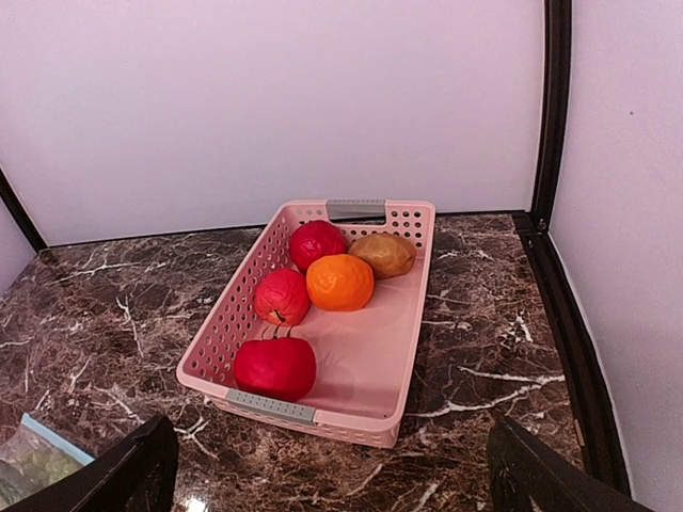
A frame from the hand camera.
the food at x=390, y=255 lateral displacement relative to the gripper (centimetres; use signs: + is left): -6.7
the food at x=390, y=255 offset from the jaw tips along pointing direction (centimetres): 32.2
